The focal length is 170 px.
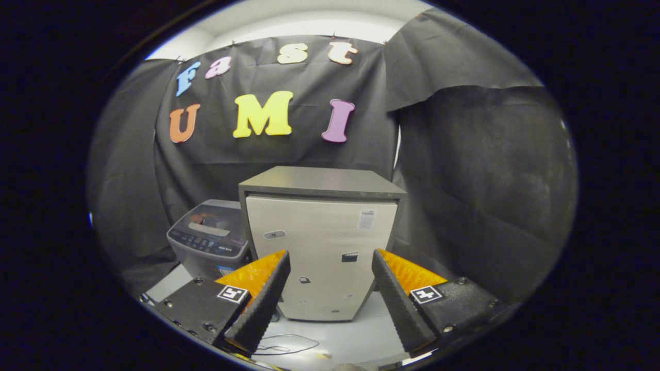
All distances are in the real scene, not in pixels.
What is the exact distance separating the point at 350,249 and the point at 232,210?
574 millimetres

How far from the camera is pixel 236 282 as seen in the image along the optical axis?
77mm

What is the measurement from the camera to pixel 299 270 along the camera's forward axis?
0.372 m

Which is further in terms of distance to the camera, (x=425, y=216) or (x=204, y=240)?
(x=425, y=216)

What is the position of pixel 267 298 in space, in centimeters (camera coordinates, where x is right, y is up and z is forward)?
(-4.1, -7.8, 7.2)

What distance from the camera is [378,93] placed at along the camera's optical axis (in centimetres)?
81.3

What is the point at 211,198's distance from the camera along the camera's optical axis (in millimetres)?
904

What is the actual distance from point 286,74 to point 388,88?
1.984 feet

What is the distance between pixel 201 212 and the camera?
22.81 inches

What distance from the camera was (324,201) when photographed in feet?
1.075

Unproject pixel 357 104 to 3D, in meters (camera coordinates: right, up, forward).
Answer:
(0.131, 0.554, 0.855)

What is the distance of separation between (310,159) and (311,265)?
697 mm

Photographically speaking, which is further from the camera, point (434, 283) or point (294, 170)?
point (294, 170)

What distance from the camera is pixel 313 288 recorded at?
1.316 ft

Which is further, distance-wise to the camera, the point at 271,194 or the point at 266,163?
the point at 266,163

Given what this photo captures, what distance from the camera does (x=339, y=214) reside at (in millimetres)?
337

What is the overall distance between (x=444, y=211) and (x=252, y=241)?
67.4cm

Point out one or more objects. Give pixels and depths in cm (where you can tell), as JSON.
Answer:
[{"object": "small silver-fronted cabinet", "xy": [320, 257], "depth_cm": 36.4}, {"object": "pale table", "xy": [356, 340]}, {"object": "thin cable", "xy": [283, 344]}, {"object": "washing machine", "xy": [209, 239], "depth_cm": 42.4}]
